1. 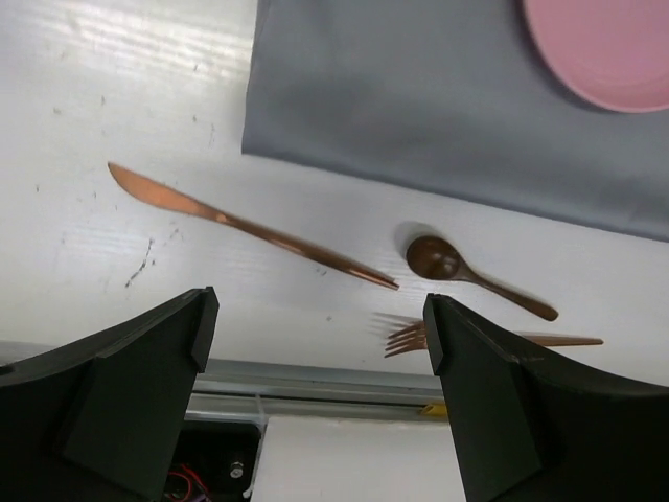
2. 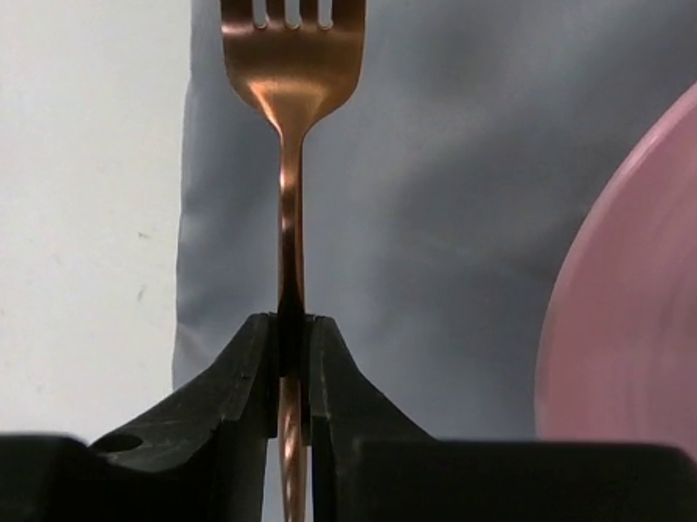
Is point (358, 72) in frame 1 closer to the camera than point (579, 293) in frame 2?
no

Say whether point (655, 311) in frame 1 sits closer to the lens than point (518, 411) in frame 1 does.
no

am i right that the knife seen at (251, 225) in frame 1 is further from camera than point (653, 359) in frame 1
no

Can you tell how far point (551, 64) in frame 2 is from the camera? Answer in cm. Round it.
around 15 centimeters

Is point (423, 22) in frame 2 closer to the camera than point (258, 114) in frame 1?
yes

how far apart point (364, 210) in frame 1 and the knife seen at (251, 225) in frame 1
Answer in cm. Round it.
around 8 centimeters

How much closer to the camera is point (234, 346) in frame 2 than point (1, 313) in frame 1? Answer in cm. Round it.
15 centimeters

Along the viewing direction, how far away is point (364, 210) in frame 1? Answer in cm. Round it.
around 29 centimeters

